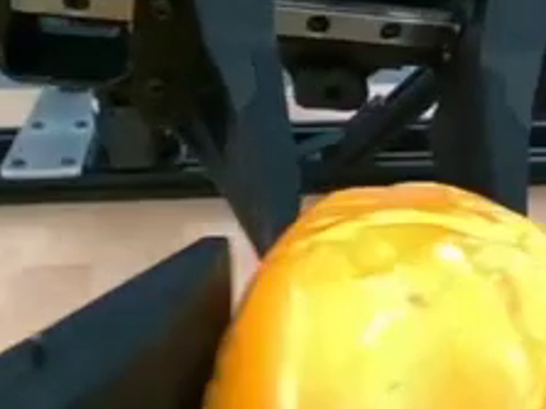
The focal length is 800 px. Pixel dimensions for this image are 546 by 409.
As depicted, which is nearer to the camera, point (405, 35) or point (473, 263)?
point (473, 263)

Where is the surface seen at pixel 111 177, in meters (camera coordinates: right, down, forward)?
(-0.103, -0.019, 0.537)

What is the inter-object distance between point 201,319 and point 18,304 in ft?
1.26

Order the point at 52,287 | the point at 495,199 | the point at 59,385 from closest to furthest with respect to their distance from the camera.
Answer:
1. the point at 59,385
2. the point at 495,199
3. the point at 52,287

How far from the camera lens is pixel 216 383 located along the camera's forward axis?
90 mm

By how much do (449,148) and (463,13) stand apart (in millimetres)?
37

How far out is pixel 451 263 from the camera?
0.09m

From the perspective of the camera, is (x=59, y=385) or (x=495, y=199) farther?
(x=495, y=199)

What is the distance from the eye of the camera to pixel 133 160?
1.772 feet

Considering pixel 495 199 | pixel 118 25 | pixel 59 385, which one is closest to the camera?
pixel 59 385

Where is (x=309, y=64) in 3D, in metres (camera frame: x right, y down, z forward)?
(0.011, -0.040, 0.223)

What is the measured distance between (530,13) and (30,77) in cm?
13.1

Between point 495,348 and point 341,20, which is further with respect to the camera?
point 341,20

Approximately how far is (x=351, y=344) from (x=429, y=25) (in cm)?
14.6

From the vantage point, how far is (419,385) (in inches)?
2.98

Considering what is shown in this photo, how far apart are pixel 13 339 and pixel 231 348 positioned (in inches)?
14.62

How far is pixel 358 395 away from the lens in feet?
0.25

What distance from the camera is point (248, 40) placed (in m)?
0.17

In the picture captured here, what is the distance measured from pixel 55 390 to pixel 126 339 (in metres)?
0.01

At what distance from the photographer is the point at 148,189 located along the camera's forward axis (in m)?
0.54

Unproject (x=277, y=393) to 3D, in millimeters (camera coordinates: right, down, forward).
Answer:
(1, 18, 79)

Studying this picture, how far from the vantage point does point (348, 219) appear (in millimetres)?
97

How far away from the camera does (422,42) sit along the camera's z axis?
21.0 cm
